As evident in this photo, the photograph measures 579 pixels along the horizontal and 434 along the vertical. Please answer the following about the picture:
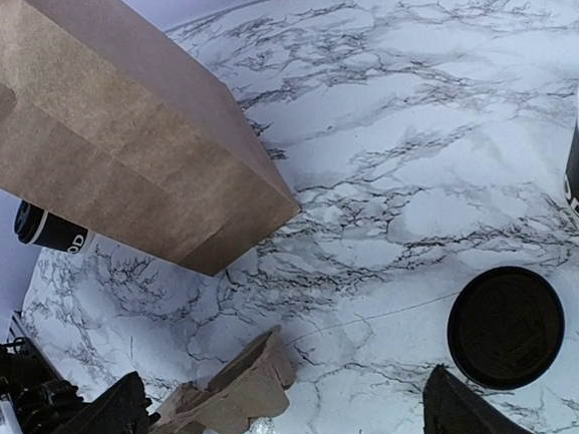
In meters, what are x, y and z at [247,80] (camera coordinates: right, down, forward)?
(-0.058, -0.189, 0.453)

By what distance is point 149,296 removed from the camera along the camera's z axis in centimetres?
39.1

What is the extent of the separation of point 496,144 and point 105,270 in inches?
19.98

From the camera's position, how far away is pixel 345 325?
0.272 metres

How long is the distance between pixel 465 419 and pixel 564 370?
0.199m

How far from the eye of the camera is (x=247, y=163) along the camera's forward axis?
0.856ft

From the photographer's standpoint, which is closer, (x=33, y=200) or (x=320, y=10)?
(x=33, y=200)

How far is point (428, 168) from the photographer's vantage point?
28.7 centimetres

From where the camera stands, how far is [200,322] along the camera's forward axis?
1.117 feet

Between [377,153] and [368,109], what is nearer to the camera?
[377,153]

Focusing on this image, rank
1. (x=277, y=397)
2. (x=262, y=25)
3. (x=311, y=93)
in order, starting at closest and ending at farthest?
(x=277, y=397) < (x=311, y=93) < (x=262, y=25)

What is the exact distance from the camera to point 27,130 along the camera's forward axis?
16.2 centimetres

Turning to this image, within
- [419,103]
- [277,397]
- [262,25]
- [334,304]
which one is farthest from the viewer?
[262,25]

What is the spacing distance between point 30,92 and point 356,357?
29.1cm

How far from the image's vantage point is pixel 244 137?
1.061 feet

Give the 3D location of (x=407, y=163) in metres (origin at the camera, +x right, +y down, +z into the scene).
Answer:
(0.107, -0.048, 0.299)

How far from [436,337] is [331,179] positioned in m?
0.173

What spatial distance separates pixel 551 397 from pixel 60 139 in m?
0.376

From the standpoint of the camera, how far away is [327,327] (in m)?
0.279

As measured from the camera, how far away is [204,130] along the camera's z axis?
0.222 metres

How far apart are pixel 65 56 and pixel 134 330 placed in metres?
0.335

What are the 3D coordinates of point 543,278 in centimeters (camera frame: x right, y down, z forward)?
(18.0, 4.3, 19.7)

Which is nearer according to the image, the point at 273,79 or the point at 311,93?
the point at 311,93
